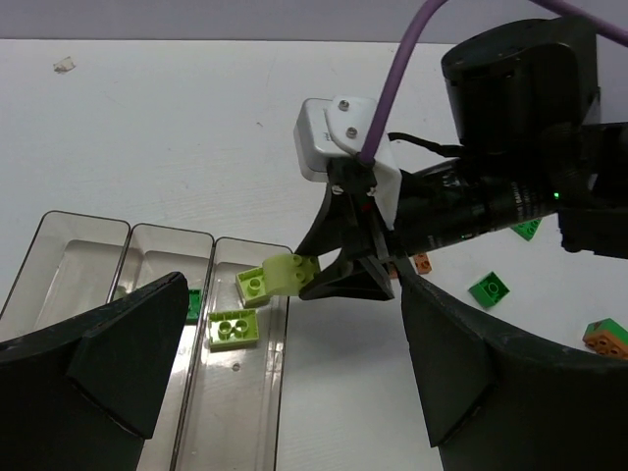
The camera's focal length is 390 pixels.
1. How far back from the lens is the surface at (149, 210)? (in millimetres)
440 millimetres
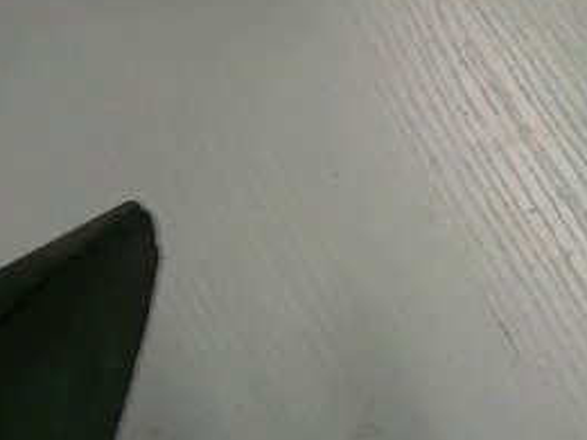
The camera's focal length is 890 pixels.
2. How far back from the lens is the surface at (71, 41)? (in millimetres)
322 millimetres
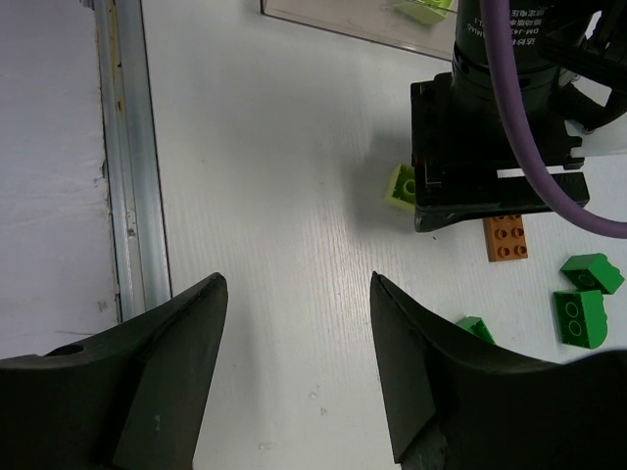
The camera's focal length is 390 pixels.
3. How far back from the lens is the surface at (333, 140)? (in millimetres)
339 millimetres
